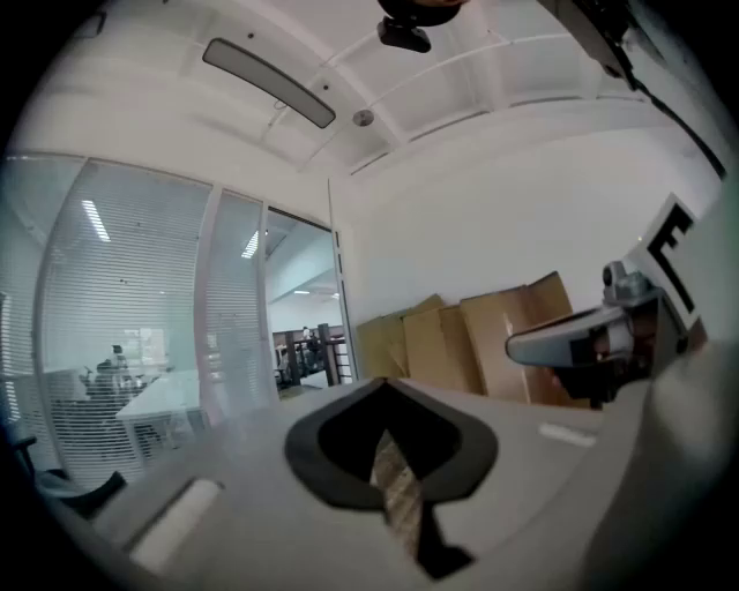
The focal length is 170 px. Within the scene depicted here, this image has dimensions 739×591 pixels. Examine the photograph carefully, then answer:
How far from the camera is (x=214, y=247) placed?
35.72 inches

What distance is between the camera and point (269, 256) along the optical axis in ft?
4.08

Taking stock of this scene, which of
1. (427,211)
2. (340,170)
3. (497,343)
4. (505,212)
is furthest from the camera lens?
(340,170)

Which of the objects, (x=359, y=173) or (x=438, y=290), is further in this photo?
(x=359, y=173)

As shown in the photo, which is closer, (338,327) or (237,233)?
(237,233)

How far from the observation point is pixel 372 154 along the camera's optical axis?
2241mm

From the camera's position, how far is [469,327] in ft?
3.53

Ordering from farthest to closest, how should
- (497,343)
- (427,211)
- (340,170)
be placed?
(340,170)
(427,211)
(497,343)

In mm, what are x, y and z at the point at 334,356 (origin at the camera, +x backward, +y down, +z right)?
(-1508, 574, -359)

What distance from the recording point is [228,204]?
1.00 metres

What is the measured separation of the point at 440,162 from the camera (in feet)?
5.47

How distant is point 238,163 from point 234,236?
0.73 metres

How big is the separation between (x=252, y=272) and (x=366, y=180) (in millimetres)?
2130

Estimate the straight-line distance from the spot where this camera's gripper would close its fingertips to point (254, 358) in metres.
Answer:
1.26

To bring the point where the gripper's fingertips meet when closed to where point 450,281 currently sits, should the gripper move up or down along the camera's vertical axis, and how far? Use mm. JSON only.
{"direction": "up", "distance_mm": 161}

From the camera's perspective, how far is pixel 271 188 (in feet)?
4.31

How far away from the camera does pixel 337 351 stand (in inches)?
61.09

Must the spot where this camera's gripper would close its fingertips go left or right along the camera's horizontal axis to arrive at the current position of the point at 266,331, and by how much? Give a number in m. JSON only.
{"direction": "left", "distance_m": 0.772}

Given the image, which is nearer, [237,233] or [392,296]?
[237,233]

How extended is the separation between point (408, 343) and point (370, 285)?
901 millimetres

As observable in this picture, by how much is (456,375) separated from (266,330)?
1363 mm

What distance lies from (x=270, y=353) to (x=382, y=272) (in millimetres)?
1344

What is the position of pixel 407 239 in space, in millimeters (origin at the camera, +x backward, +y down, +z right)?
(-1795, -575, 355)

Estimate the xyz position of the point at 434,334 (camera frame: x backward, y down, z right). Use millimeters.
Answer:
(-1228, 304, 450)

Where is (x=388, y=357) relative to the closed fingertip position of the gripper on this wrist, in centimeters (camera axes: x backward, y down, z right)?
(-138.3, 52.0, 12.3)

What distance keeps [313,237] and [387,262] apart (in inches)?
32.59

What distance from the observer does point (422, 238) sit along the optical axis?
168.8 centimetres
